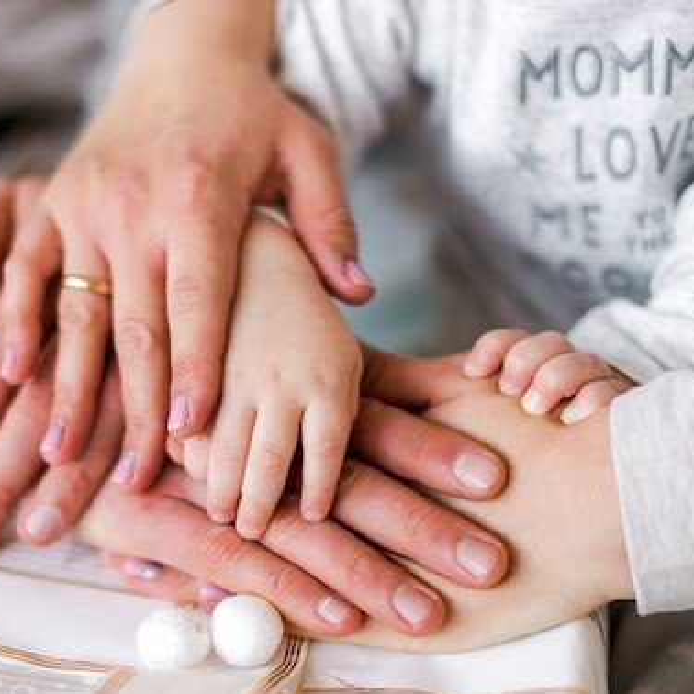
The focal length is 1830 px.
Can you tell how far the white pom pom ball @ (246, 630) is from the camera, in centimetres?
61.4 centimetres
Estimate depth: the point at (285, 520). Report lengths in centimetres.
64.0 centimetres
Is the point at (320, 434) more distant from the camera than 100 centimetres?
no
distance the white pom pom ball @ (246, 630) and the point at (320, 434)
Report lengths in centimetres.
7.2 centimetres
